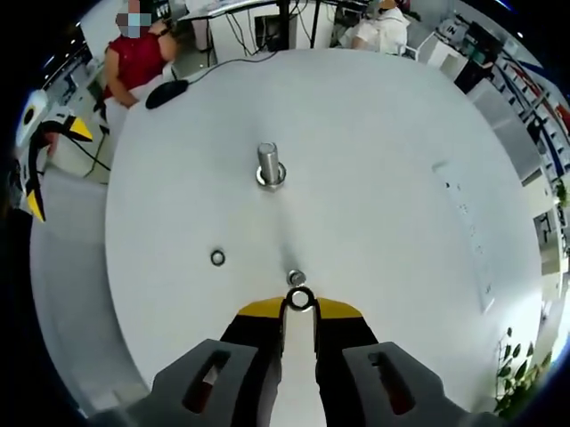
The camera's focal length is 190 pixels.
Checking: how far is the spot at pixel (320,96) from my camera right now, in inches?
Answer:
approx. 11.5 inches
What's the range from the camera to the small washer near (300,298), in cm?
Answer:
approx. 13.0 centimetres
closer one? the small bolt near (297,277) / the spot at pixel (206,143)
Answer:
the small bolt near (297,277)
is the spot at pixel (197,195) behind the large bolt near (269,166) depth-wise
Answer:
yes
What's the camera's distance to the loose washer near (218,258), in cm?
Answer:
approx. 20.4 centimetres
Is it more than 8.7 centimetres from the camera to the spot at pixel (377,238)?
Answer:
yes
